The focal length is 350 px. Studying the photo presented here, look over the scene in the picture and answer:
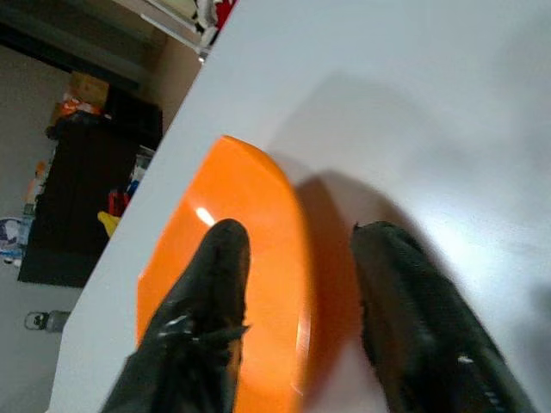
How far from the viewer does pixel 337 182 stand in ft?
0.665

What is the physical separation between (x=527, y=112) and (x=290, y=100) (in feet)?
0.544

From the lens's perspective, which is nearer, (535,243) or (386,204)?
(535,243)

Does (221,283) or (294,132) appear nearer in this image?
(221,283)

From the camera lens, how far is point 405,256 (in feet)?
0.247

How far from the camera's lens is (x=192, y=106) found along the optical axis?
0.453 meters

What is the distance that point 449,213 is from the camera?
14.5cm

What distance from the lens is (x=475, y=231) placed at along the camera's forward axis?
135 millimetres

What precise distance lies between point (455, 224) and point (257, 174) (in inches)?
4.18

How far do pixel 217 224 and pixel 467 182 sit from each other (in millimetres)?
106

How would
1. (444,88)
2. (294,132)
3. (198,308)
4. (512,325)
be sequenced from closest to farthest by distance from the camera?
(198,308), (512,325), (444,88), (294,132)

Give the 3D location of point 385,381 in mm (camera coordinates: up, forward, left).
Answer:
(-36, 70, -22)

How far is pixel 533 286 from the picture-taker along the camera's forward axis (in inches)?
4.53

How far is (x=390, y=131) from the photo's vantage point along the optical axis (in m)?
0.181

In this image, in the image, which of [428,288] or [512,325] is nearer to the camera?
[428,288]

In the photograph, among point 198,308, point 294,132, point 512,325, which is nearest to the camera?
point 198,308

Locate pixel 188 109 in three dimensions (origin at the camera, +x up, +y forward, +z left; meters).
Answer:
(0.123, 0.463, 0.116)

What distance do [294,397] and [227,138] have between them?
15.7 centimetres

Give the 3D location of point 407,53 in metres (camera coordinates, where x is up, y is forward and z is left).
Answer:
(0.079, 0.184, -0.070)

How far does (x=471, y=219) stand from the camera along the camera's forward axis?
0.138 metres

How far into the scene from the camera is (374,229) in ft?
0.307

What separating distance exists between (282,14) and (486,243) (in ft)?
0.884

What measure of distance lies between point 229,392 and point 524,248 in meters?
0.111
